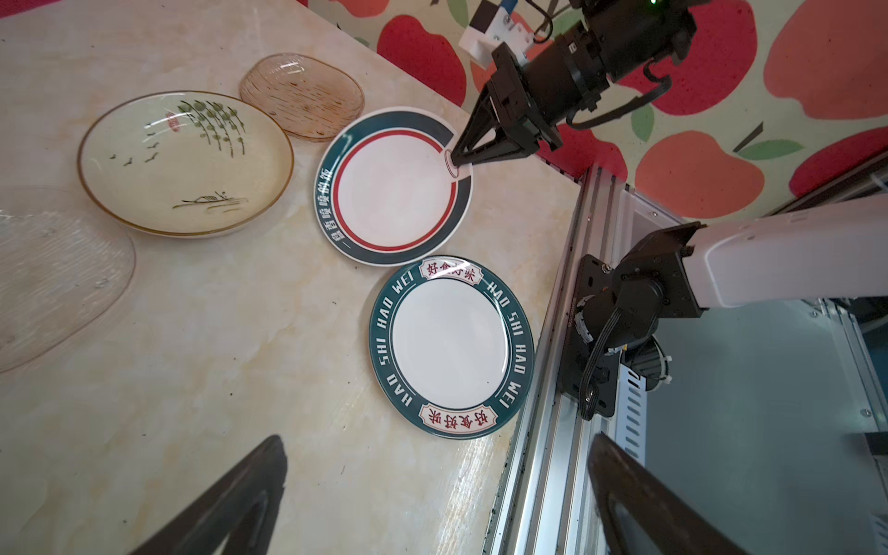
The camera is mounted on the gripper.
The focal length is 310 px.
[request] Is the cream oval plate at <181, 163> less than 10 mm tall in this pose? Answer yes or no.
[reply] no
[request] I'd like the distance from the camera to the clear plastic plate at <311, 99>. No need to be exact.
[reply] 433 mm
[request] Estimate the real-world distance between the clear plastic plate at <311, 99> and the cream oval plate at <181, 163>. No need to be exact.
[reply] 183 mm
